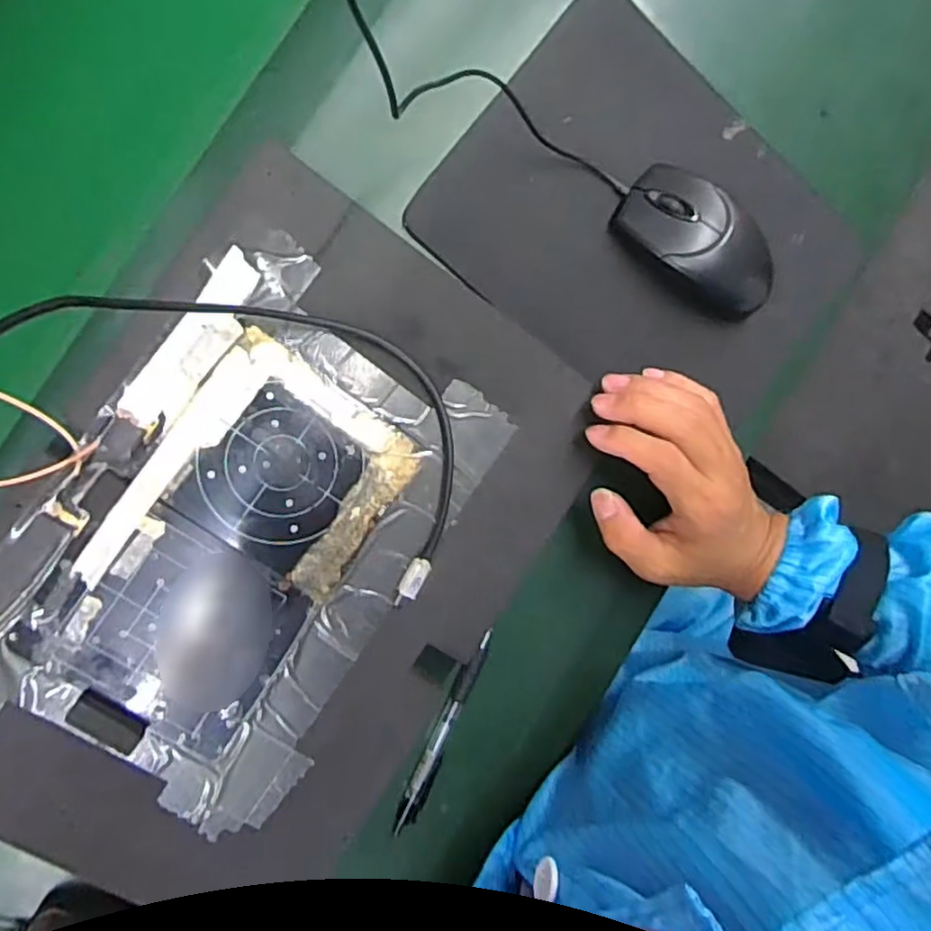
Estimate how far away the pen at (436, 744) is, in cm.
42.2
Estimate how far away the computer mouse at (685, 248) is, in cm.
43.1
